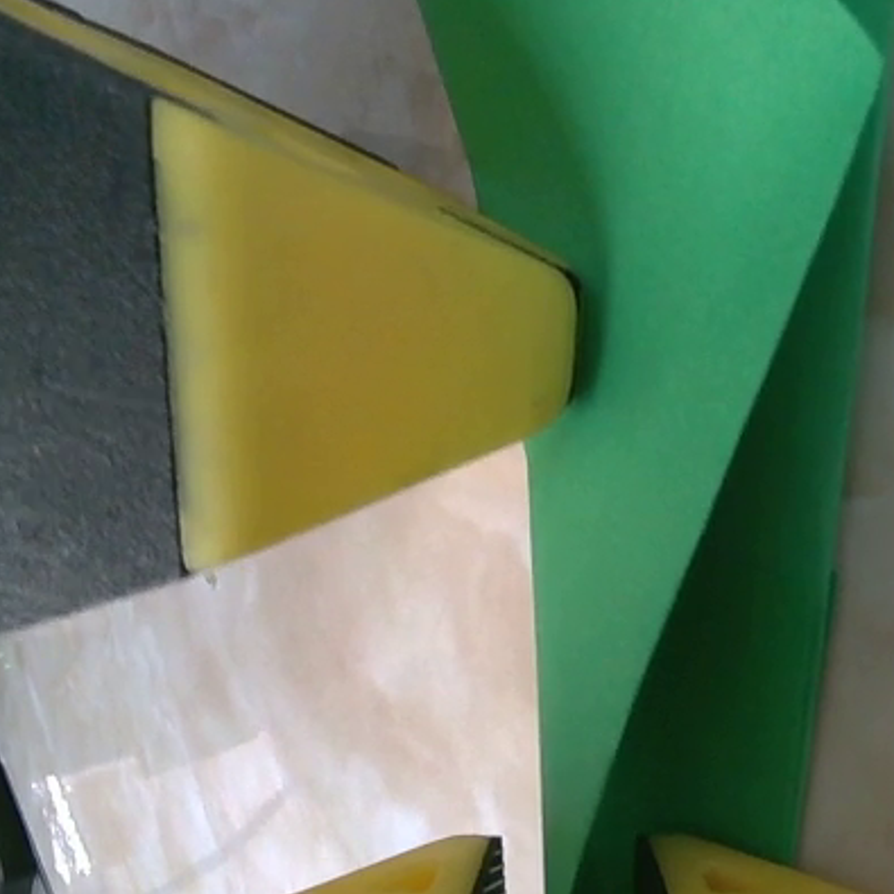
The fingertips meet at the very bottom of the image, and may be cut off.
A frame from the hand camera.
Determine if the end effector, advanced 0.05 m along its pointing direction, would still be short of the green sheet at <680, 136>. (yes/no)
No
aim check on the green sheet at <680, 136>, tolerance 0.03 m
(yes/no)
No
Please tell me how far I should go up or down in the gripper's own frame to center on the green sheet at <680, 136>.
0.070 m up
